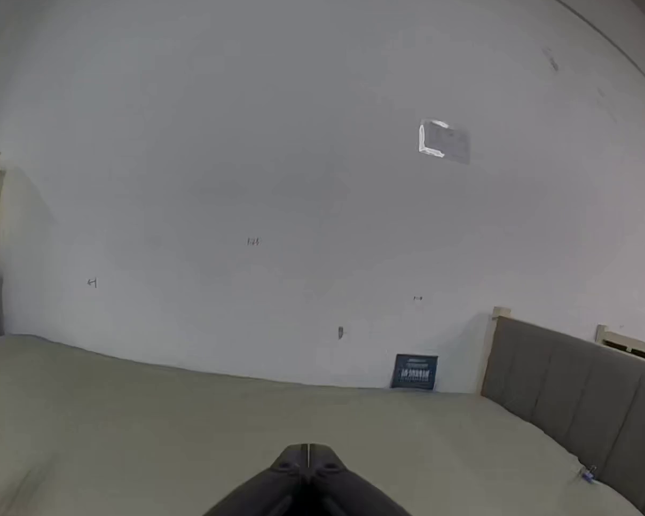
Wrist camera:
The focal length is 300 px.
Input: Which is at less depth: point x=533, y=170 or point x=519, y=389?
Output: point x=519, y=389
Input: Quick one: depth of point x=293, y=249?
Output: 40.8 inches
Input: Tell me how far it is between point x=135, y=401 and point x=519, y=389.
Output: 44.9 inches
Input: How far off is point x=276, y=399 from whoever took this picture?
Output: 31.5 inches
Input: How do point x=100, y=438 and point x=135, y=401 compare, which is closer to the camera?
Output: point x=100, y=438
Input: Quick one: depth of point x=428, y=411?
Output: 31.8 inches
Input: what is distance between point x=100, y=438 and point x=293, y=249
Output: 31.6 inches
